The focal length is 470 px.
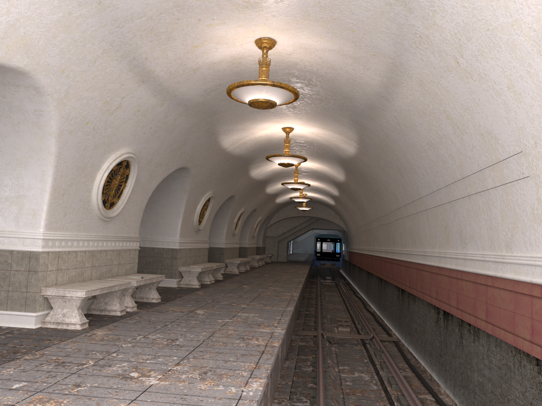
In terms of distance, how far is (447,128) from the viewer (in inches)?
232

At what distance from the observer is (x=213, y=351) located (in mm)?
5197

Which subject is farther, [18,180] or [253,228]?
[253,228]

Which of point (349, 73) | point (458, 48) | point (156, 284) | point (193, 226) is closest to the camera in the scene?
point (458, 48)

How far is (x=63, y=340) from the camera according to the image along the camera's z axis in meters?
5.36

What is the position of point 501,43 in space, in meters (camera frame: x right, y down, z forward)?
(1.89, -1.31, 3.84)

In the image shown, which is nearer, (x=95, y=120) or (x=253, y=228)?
(x=95, y=120)

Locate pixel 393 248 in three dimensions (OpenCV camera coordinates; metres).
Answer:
(3.31, 1.24, 12.74)

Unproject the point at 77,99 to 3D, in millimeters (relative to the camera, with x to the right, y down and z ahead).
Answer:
(-2378, -1275, 5754)

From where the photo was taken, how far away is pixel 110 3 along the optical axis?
4.83 m

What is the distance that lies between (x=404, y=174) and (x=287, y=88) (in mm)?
3955

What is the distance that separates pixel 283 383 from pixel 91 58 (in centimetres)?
557

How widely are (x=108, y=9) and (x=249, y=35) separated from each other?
201 centimetres

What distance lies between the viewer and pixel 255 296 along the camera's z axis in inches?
418

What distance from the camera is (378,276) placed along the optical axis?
15.5 meters

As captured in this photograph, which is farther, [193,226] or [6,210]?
[193,226]

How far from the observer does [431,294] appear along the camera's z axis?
832 centimetres

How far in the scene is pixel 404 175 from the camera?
913 centimetres

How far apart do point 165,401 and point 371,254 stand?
14.9 metres

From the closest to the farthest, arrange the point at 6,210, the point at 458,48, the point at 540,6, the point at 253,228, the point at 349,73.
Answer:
the point at 540,6 → the point at 458,48 → the point at 6,210 → the point at 349,73 → the point at 253,228

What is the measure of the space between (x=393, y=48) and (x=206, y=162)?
269 inches

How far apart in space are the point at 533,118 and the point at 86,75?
4.77 metres

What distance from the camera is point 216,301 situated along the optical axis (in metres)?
9.54
